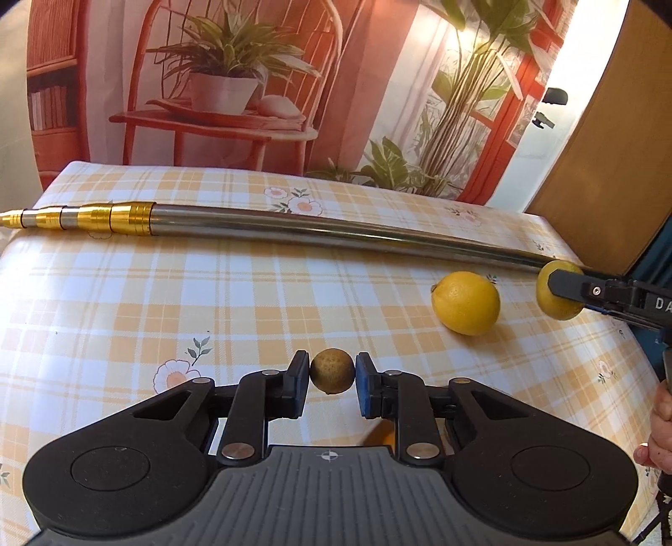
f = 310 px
1. What's the z-distance of the spot at pixel x=366, y=84 from the camera, in millimeters? Return JSON.
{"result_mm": 548}
2. Distance of the spot at pixel x=543, y=416 from the lens, in millimeters? Return JSON.
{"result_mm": 63}
3. Estimate how far from the lens the spot at pixel x=185, y=48 is. (in millimeters) Return JSON.
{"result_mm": 428}
4. Estimate the distance from the camera to the spot at pixel x=541, y=155. (in millimeters) Return JSON.
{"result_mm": 875}
